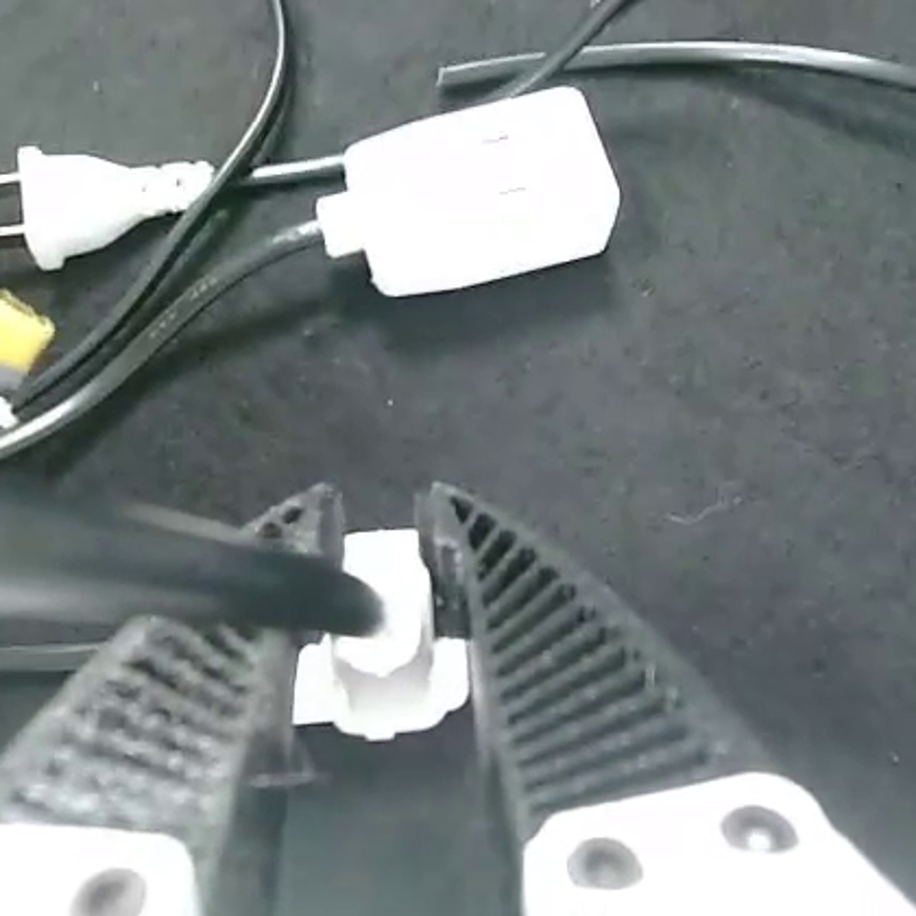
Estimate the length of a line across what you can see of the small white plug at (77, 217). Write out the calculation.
True size ≈ 2.0 cm
Edge pixels: (75, 254), (83, 156)
Apparent size = √((83 - 75)² + (254 - 156)²) = 98 px
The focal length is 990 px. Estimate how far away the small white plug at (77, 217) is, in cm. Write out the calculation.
Depth = focal length × true size / apparent size = 990 × 2.0 / 98 = 20.2 cm
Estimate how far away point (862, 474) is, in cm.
18.7
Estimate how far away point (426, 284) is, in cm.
19.5
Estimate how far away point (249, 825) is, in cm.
8.6
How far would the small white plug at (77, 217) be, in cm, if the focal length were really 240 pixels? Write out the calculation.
Depth = focal length × true size / apparent size = 240 × 2.0 / 98 = 4.9 cm
